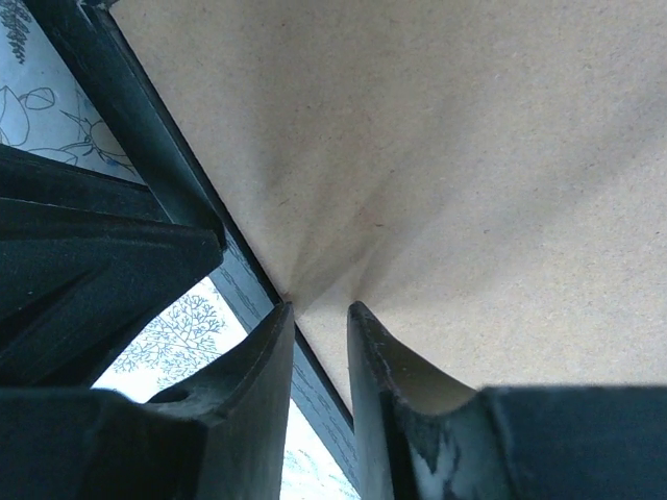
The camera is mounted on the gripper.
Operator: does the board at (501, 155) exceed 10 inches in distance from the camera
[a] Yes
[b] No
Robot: [b] No
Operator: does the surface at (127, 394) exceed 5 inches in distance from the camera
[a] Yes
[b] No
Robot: [a] Yes
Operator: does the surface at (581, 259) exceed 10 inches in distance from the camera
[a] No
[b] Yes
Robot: [a] No
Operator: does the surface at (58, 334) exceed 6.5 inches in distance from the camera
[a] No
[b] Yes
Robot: [a] No
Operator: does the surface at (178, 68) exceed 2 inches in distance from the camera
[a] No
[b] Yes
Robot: [b] Yes
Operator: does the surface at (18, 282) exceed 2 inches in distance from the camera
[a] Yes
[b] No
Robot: [a] Yes
